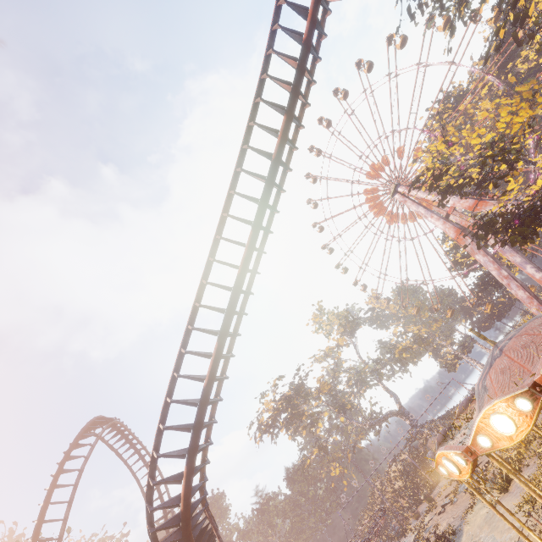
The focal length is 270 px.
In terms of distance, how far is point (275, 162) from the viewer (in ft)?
33.6

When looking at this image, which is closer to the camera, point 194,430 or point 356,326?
point 194,430

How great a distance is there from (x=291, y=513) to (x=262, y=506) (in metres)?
13.1

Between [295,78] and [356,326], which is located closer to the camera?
[295,78]

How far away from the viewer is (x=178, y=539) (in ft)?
34.2

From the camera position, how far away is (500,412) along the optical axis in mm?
5215

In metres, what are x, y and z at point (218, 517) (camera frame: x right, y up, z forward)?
(-12.28, -57.28, 62.88)

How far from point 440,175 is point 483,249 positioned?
58.2 ft

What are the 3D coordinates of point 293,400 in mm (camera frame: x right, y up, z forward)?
(3597, -20701, 43438)

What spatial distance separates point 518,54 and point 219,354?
63.1 meters

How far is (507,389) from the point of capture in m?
6.62

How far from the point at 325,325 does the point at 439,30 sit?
58.6 m

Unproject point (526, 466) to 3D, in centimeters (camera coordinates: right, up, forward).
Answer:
(1662, -1271, 1764)

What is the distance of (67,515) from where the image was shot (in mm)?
17859

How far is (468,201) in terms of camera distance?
35094 mm

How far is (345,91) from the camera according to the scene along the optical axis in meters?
47.2

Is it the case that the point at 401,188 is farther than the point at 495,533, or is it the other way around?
the point at 401,188

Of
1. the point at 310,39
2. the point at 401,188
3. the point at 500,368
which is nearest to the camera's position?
the point at 500,368

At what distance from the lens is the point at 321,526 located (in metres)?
60.4

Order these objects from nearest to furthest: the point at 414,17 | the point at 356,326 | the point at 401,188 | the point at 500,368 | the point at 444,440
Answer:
1. the point at 500,368
2. the point at 444,440
3. the point at 414,17
4. the point at 401,188
5. the point at 356,326

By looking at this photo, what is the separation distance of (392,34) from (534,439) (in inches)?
2002

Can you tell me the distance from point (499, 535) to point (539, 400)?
17.3m

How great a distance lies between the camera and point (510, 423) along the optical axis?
5086mm
